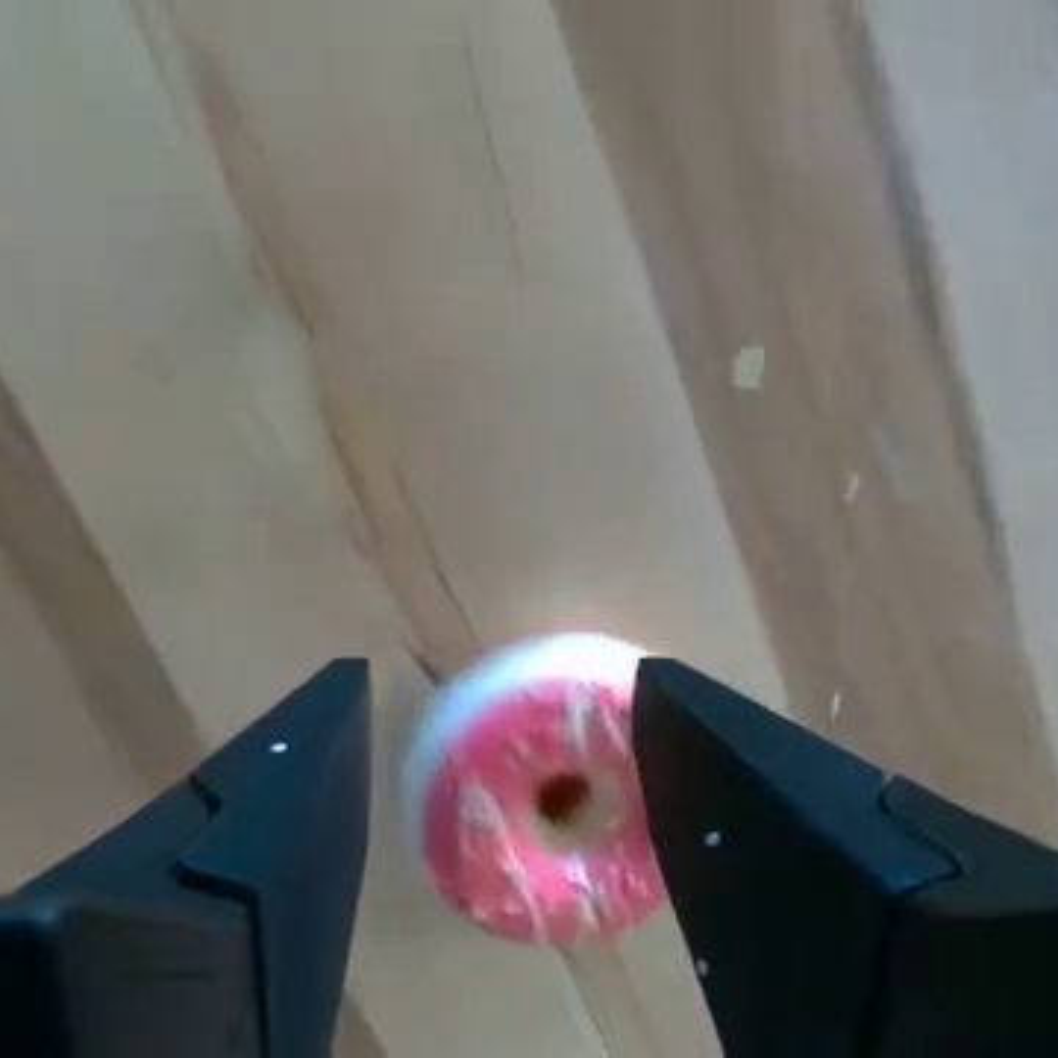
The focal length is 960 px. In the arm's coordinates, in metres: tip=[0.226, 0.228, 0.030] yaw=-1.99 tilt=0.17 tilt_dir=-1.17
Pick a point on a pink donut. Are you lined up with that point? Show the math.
Pink donut: pixel (545, 794)
Spot straight below the gripper: (469, 599)
Offset right in the image ≈ 0.010 m
Offset up in the image ≈ -0.026 m
Image right, in the arm's axes = (cos(yaw), sin(yaw)) = (cos(-1.99), sin(-1.99)) = (-0.407, -0.913)
Image up, in the arm's axes = (-sin(yaw), cos(yaw)) = (0.913, -0.407)
Move = offset right × image right + offset up × image up = 0.010 × (-0.407, -0.913) + (-0.026) × (0.913, -0.407) = (-0.028, 0.001) m
Target = tip + move = (0.226, 0.228) + (-0.028, 0.001) = (0.198, 0.229) m
Distance to move = √((-0.028)² + 0.001²) = 0.028 m
Lined up (within 0.02 m)? 0.028 ≥ 0.02, so no
